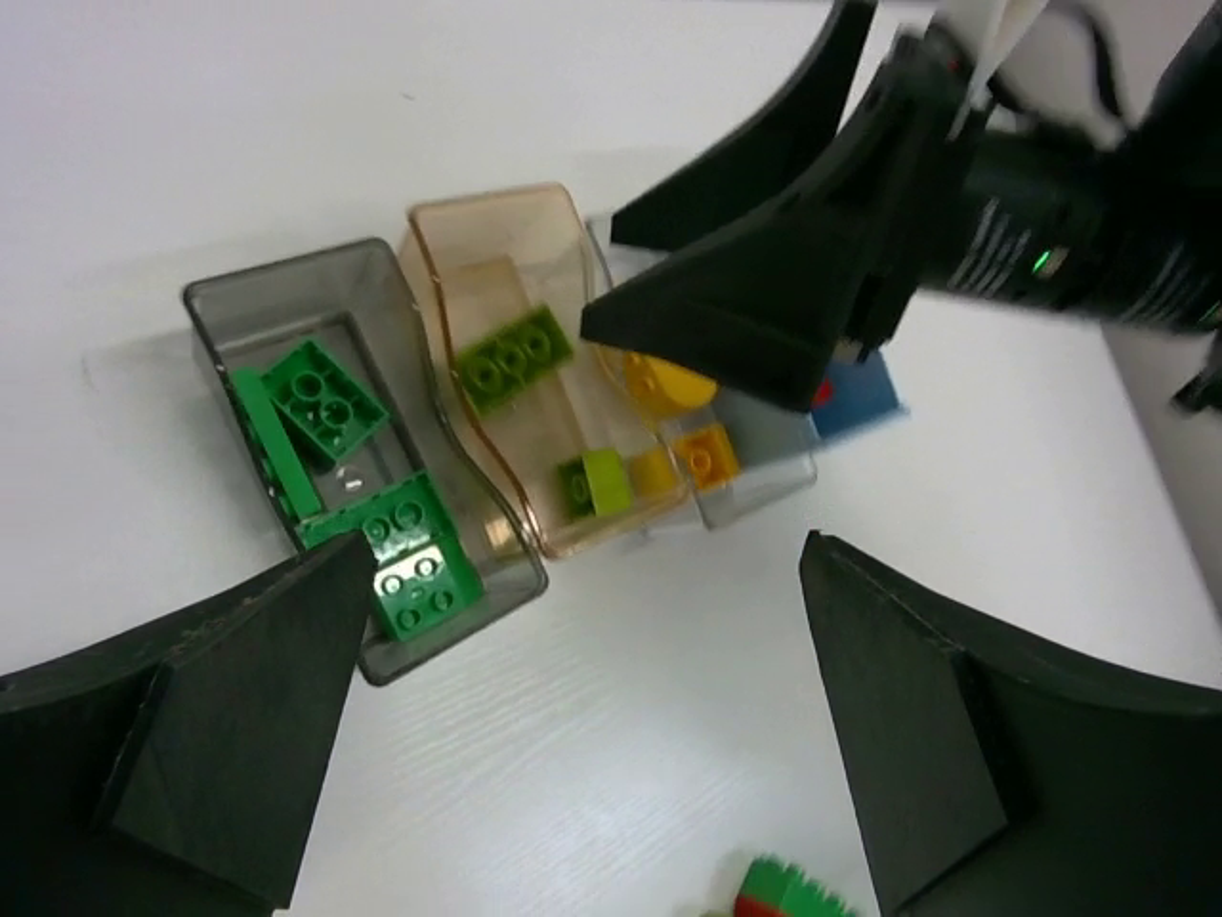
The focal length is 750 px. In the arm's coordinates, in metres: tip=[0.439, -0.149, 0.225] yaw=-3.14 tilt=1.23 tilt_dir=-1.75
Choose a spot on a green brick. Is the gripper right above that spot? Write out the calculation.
Green brick: pixel (329, 411)
Going straight down, the gripper lands at: (391, 630)
Gap right in the image ≈ -0.034 m
Gap up in the image ≈ 0.092 m
Image right, in the arm's axes = (cos(yaw), sin(yaw)) = (cos(-3.14), sin(-3.14)) = (-1.000, -0.002)
Image up, in the arm's axes = (-sin(yaw), cos(yaw)) = (0.002, -1.000)
Move = gap right × image right + gap up × image up = -0.034 × (-1.000, -0.002) + 0.092 × (0.002, -1.000) = (0.034, -0.092) m
Goal = tip + move = (0.439, -0.149) + (0.034, -0.092) = (0.473, -0.241) m
Distance to move = √(0.034² + (-0.092)²) = 0.098 m
Lined up (within 0.02 m)? 0.098 ≥ 0.02, so no
